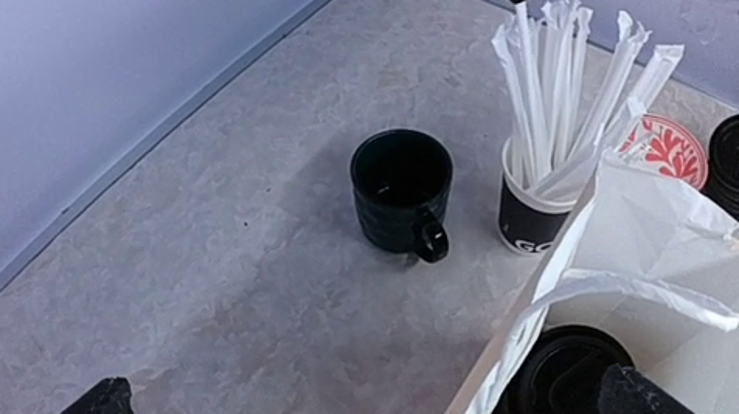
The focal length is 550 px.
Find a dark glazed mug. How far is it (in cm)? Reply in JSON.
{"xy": [404, 188], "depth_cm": 54.3}
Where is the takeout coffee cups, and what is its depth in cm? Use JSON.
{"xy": [568, 386], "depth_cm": 29.2}
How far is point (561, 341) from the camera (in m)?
0.31
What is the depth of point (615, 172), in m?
0.24
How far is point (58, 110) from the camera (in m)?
0.53
